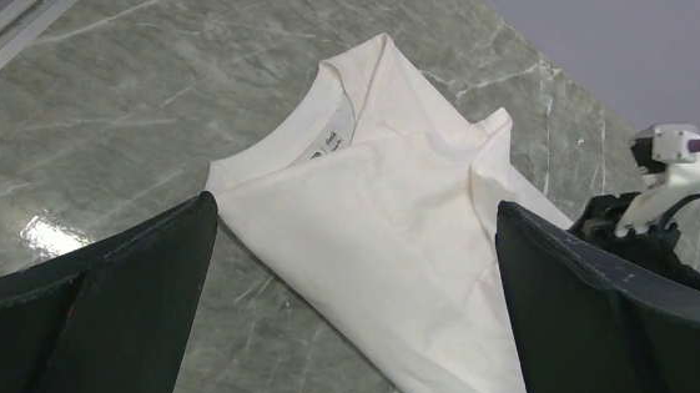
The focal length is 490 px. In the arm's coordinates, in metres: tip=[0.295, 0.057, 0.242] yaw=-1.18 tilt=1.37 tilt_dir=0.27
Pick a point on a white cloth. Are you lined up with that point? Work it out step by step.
White cloth: pixel (377, 230)
Spot straight below the gripper: (195, 305)
Error right in the image: about 0.139 m
Error up in the image: about 0.076 m
Image right, in the arm's axes = (cos(yaw), sin(yaw)) = (cos(-1.18), sin(-1.18)) = (0.381, -0.925)
Image up, in the arm's axes = (-sin(yaw), cos(yaw)) = (0.925, 0.381)
Move = error right * image right + error up * image up = 0.139 * (0.381, -0.925) + 0.076 * (0.925, 0.381) = (0.123, -0.100) m
Goal = tip + move = (0.295, 0.057) + (0.123, -0.100) = (0.418, -0.043) m
Distance to move = sqrt(0.123^2 + (-0.100)^2) = 0.159 m
Lined up (within 0.02 m)? 0.159 >= 0.02, so no
